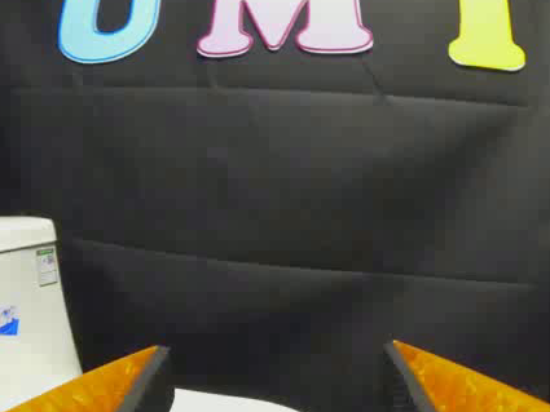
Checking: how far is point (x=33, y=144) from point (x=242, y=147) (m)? Approx. 0.535 metres.
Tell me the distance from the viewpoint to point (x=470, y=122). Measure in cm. Approx. 75.1 centimetres.
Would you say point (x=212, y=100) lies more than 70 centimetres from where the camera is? Yes.
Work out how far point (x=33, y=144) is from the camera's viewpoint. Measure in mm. Approx. 906 millimetres.
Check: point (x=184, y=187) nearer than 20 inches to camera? No.
